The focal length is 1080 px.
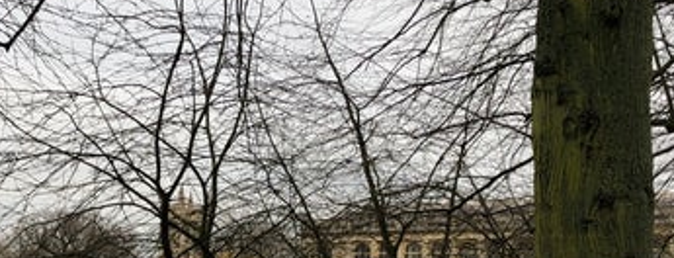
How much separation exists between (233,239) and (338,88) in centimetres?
154

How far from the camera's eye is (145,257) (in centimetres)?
828

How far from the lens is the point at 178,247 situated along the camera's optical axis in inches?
325

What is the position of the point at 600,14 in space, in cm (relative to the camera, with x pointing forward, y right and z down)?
(265, 63, -27)

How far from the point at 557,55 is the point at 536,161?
0.86 ft

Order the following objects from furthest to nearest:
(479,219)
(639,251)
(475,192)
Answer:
(479,219) > (475,192) > (639,251)

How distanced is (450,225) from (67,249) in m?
3.47

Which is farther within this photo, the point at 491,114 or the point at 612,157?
the point at 491,114

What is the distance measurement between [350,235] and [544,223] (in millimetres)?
7480

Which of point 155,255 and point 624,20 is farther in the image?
point 155,255

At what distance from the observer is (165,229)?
25.0 feet

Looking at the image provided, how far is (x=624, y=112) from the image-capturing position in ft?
8.52

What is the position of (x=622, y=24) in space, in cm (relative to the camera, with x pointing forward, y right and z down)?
(266, 68, -25)

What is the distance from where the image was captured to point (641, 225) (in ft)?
8.39

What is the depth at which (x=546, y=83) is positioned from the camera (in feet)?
8.88

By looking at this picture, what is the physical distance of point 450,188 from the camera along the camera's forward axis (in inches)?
342

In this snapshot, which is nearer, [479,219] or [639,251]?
[639,251]

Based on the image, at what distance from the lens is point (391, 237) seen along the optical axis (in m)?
10.1

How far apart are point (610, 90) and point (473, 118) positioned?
18.9 ft

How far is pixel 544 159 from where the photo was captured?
8.75ft

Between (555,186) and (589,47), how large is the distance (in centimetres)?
34

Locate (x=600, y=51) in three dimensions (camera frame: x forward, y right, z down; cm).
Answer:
(264, 62, -18)

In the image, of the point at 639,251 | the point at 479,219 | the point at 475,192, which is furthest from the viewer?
the point at 479,219
